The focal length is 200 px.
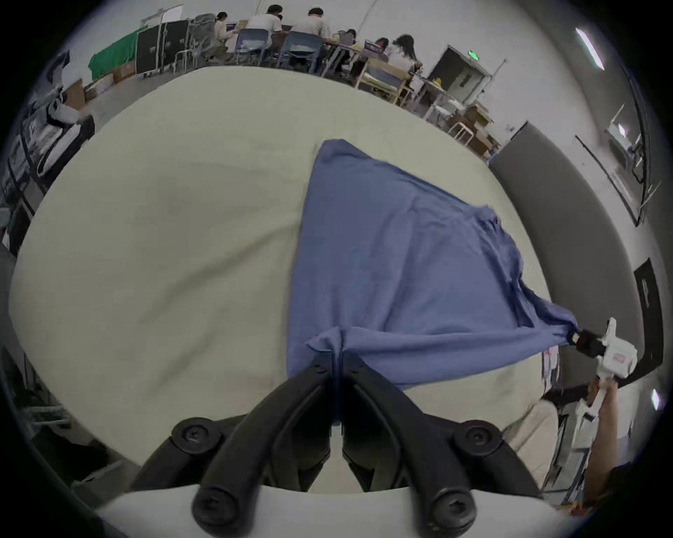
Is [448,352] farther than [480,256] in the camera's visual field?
No

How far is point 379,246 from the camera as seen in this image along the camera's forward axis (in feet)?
0.963

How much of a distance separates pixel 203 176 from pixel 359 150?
0.334 meters

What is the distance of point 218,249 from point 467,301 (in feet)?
1.179

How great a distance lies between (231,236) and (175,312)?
4.51 inches

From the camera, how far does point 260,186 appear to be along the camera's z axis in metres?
0.275

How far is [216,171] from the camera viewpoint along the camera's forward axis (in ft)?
0.855

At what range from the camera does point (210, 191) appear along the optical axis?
24.2 centimetres

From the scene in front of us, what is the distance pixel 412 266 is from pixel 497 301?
0.211 m

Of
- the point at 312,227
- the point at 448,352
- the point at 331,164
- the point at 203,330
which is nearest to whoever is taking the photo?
the point at 203,330

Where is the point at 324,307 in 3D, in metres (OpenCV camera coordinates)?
(-0.014, 0.041, 0.216)

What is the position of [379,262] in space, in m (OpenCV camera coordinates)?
(0.061, -0.011, 0.278)

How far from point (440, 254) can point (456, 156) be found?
74.7cm

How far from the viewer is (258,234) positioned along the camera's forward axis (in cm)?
23.9

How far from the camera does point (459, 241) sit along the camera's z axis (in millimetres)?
373

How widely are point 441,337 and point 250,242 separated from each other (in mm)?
258

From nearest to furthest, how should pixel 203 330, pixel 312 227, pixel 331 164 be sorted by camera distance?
pixel 203 330, pixel 312 227, pixel 331 164

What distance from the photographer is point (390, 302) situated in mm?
218

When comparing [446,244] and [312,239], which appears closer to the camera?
[312,239]

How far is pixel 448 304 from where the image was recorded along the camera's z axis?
0.815 feet

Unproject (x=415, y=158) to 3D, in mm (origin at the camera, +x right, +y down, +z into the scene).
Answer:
(236, -338, 510)

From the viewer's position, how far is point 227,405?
145mm
